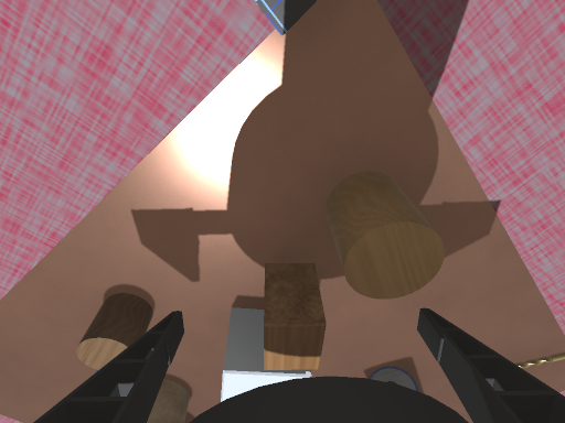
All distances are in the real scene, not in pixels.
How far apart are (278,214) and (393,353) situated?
132 mm

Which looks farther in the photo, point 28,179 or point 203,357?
point 203,357

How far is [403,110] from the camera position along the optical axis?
0.404 feet

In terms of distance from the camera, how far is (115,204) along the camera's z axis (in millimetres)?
140

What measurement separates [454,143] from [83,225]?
0.170m

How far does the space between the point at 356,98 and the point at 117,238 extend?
12.6cm

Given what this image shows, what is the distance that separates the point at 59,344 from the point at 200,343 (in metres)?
0.084

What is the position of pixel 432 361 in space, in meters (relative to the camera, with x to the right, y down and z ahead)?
(0.102, 0.102, 0.211)

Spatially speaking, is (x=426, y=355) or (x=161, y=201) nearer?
(x=161, y=201)

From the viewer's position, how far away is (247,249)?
6.13 inches

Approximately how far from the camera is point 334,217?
0.419ft

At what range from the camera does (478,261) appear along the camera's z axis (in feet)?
0.543

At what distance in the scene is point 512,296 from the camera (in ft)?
0.593

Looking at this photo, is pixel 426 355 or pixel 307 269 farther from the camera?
pixel 426 355

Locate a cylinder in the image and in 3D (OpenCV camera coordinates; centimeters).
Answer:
(114,328), at (-8.1, 5.7, 14.9)

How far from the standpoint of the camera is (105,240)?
15.0cm

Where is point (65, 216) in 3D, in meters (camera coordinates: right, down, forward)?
(-0.100, 0.002, 0.143)

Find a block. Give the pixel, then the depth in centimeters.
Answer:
(292,317), 13.0 centimeters

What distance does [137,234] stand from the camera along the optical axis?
14.9cm
